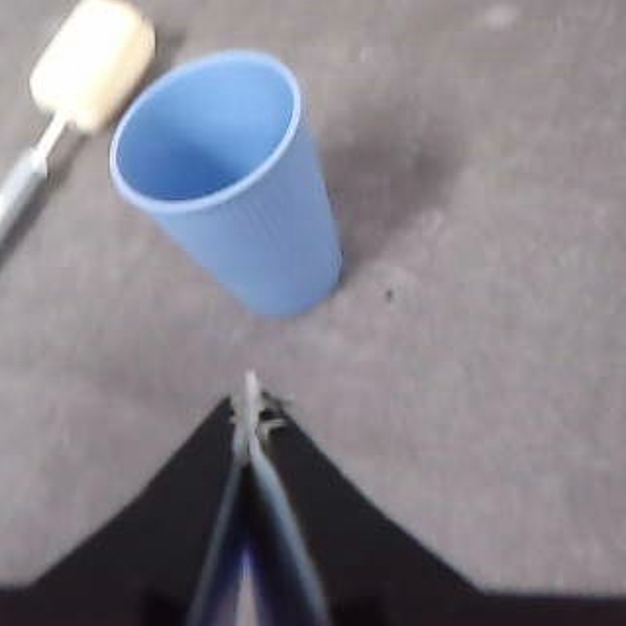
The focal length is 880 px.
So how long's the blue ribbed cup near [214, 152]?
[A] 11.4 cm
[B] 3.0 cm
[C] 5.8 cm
[A] 11.4 cm
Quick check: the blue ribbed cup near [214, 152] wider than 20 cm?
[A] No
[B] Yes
[A] No
